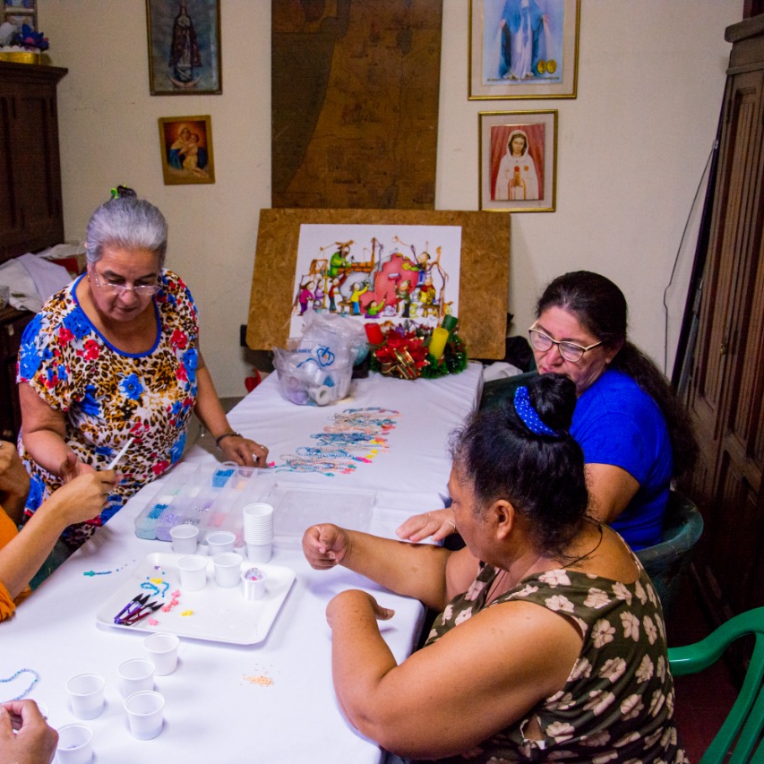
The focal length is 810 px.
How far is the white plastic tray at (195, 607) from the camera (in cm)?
154.4
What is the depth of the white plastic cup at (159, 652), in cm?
135.9
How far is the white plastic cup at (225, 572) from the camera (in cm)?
161.0
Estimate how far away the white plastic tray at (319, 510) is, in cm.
195.8
